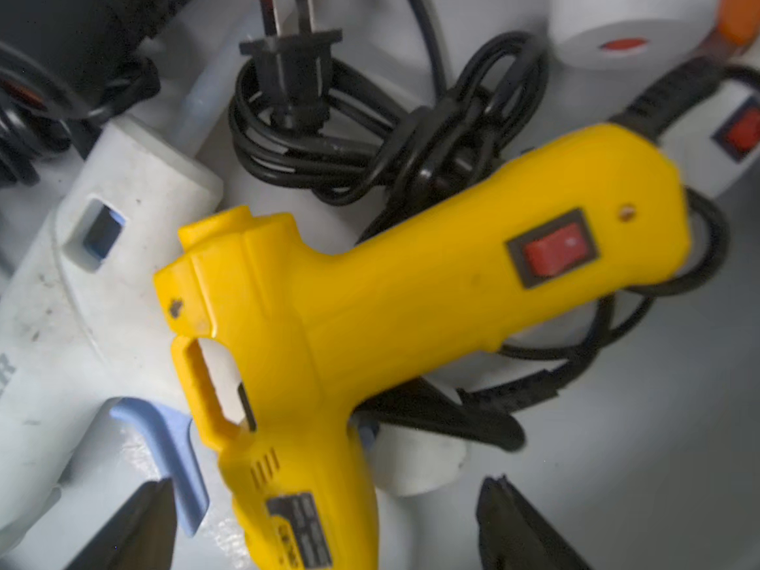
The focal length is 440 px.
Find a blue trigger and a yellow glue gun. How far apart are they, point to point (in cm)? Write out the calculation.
Blue trigger: at (161, 423), depth ≈ 14.2 cm
Yellow glue gun: at (571, 227), depth ≈ 8.6 cm
Difference in the image plane ≈ 11.5 cm
Depth difference = 14.2 - 8.6 = 5.6 cm
Total distance = √(difference in the image plane² + depth difference²) = √(11.5² + 5.6²) = 12.8 cm
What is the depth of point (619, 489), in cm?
13.4
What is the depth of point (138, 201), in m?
0.124
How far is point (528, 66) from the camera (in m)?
0.123
